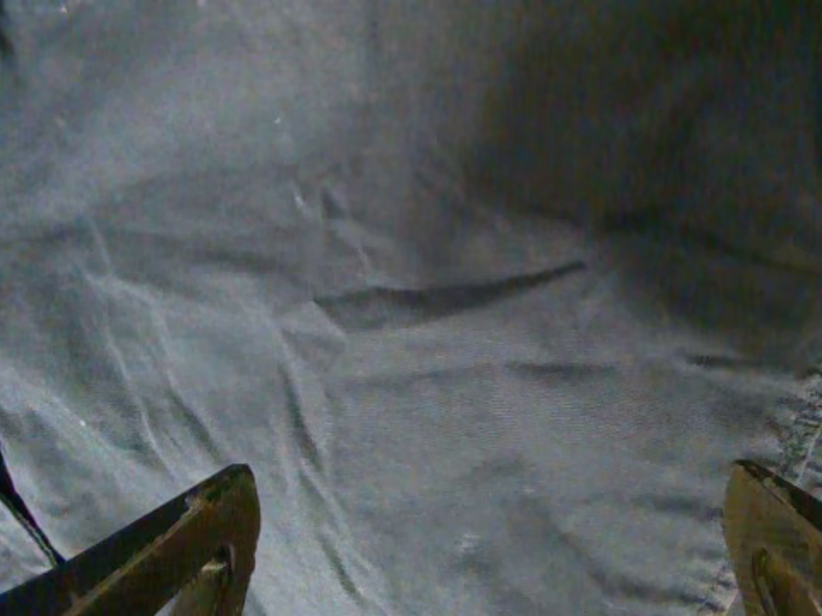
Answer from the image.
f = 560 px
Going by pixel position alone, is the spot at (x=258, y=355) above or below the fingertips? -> above
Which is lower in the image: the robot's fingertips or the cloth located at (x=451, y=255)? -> the robot's fingertips
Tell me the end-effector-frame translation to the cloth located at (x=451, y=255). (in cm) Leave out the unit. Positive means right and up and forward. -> (-1.0, 2.1, 7.1)
